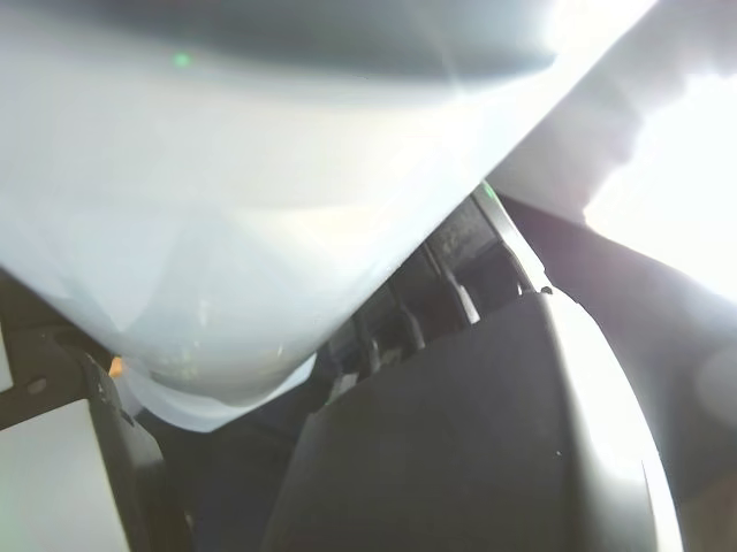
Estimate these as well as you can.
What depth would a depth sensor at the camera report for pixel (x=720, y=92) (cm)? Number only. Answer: 30.4
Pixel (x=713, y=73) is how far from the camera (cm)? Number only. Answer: 29.5
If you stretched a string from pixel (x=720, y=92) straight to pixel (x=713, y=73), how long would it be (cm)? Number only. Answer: 2.0
